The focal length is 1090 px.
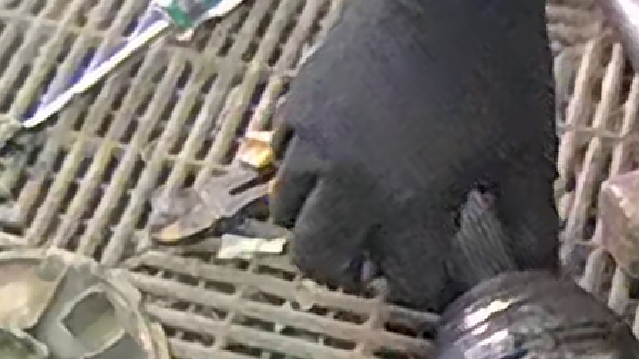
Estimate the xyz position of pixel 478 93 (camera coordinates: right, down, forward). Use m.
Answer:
(0.057, -0.031, 0.387)

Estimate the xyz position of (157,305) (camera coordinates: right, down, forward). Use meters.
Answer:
(-0.069, 0.055, 0.486)

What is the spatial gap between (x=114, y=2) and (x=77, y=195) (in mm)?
118

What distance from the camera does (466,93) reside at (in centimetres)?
38.6

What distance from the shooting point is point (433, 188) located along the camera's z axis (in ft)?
1.271

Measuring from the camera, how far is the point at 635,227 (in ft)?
1.400

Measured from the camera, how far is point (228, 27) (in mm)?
568

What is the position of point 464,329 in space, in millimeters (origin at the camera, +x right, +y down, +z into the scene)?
(51, 53, 379)

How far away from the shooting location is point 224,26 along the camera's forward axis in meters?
0.567

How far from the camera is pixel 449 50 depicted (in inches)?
15.06

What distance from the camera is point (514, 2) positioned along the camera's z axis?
1.254 ft

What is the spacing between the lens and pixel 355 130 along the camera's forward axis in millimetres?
388

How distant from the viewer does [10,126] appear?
0.547 metres
